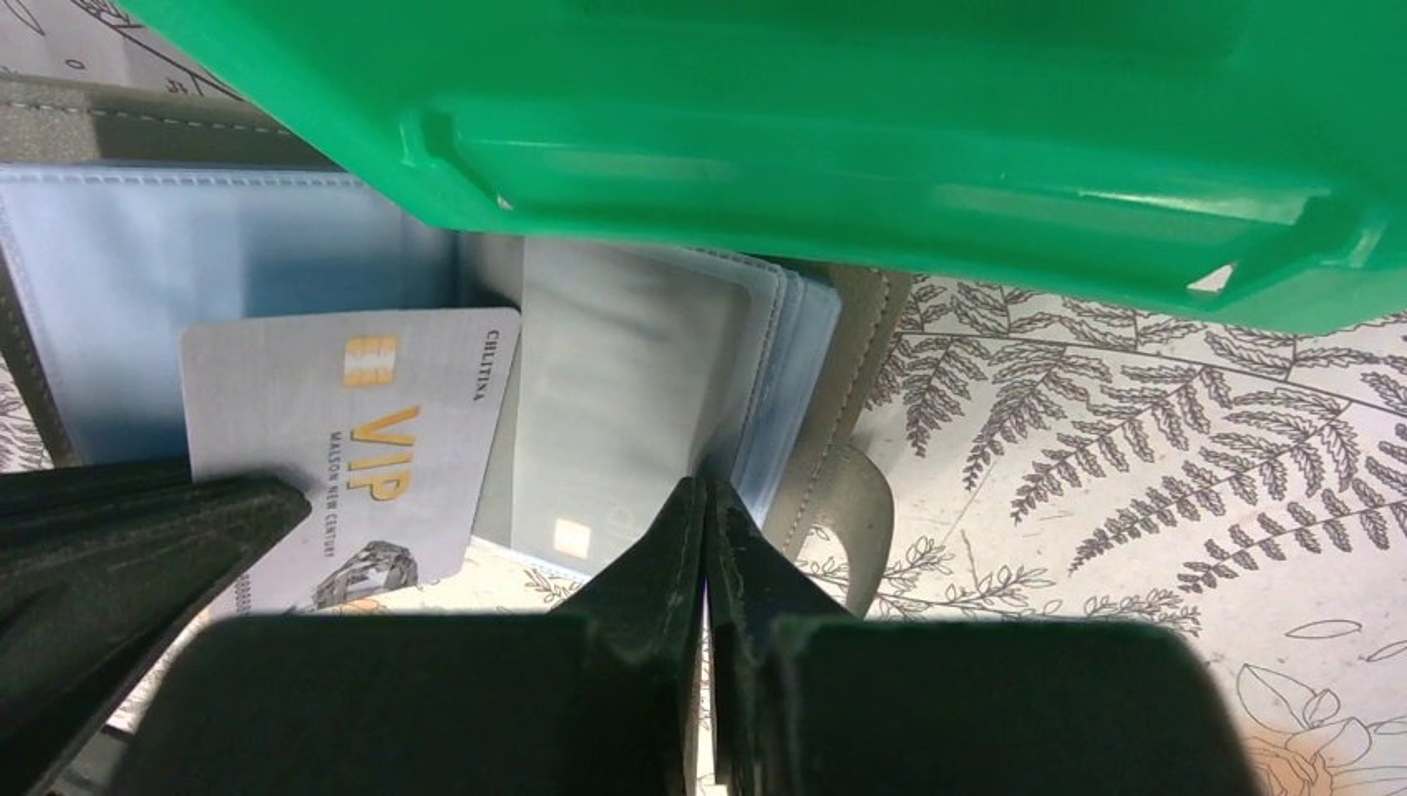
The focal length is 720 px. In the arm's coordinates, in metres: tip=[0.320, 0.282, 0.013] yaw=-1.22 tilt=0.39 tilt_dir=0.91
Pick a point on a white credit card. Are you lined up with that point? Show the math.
White credit card: at (339, 402)
Spot straight below the gripper: (716, 466)
Error right in the picture ≈ -0.062 m
Error up in the picture ≈ 0.028 m
Picture right, in the arm's axes = (cos(yaw), sin(yaw)) = (cos(-1.22), sin(-1.22)) = (0.344, -0.939)
Picture up, in the arm's axes = (-sin(yaw), cos(yaw)) = (0.939, 0.344)
Move = error right × picture right + error up × picture up = -0.062 × (0.344, -0.939) + 0.028 × (0.939, 0.344) = (0.005, 0.068) m
Target = tip + move = (0.320, 0.282) + (0.005, 0.068) = (0.325, 0.350) m
Distance to move = √(0.005² + 0.068²) = 0.068 m
Lined up (within 0.02 m)? 0.068 ≥ 0.02, so no
